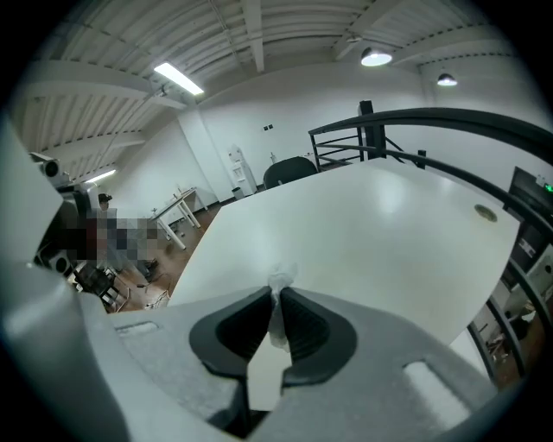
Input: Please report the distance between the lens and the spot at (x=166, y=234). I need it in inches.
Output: 105.6 inches
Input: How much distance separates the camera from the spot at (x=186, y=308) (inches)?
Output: 6.3 inches
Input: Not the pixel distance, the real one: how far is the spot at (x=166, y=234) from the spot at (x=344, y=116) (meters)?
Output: 5.288 meters
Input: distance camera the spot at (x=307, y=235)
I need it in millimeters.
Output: 254 millimeters
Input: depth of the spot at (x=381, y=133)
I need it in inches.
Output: 22.2 inches
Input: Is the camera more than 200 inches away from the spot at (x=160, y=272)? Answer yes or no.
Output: No
